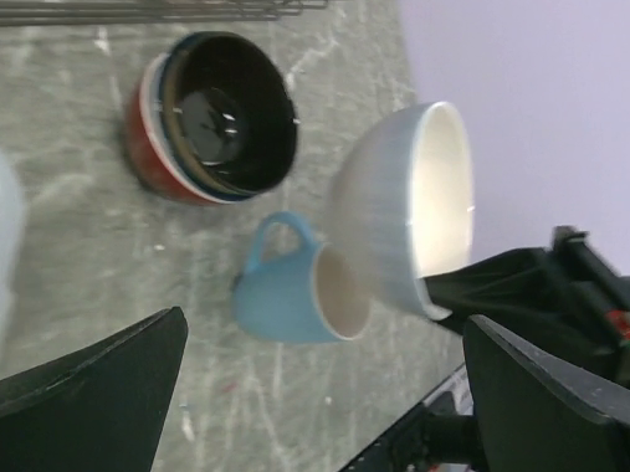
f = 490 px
Input: I want to know how far the point at (x=146, y=292) is from the camera. Measure in metres. Roughly is fine. Number only.
Output: 0.37
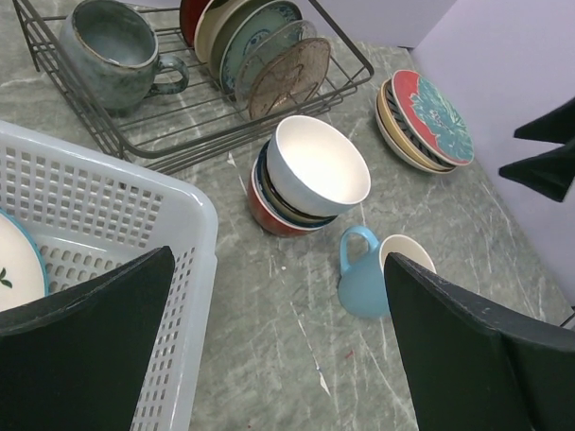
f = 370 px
Input: I want to know how far the point at (x=104, y=386) is from the camera. Measure in metres. Roughly is fine. Number only.
Output: 0.10
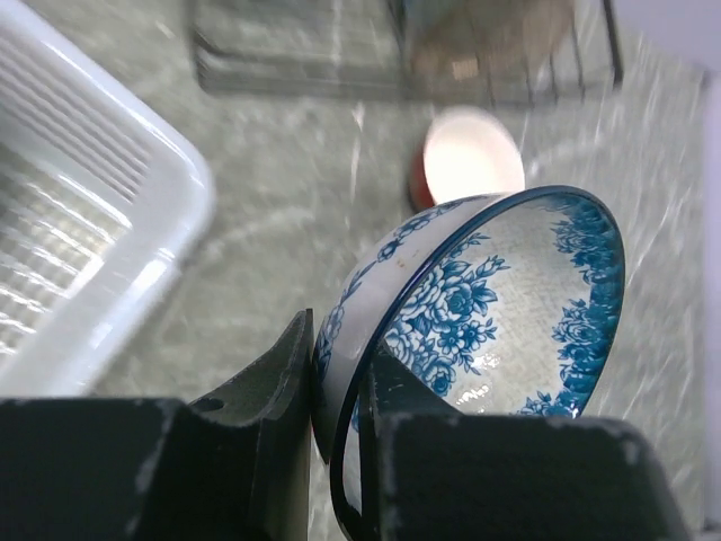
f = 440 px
Input: I want to know how far the point at (x=659, y=335) is from the camera. Measure in metres. Roughly is fine. Number only.
Output: 0.61
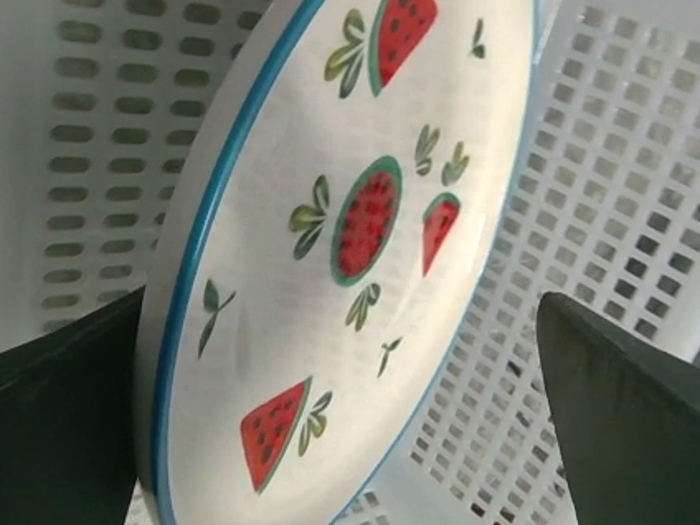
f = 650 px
Input: I want to know how far the point at (x=387, y=481) is from the camera. Measure in metres. Roughly is fine. Number only.
Output: 0.36
